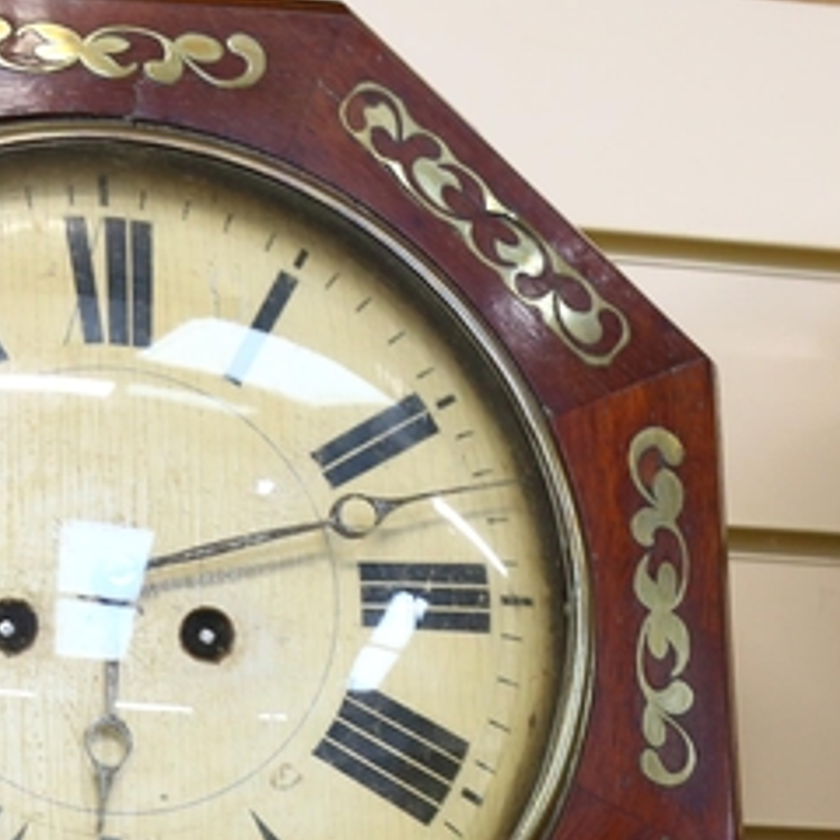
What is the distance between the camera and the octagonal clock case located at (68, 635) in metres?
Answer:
1.28
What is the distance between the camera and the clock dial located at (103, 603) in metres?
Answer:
1.28
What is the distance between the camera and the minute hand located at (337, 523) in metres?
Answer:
1.31
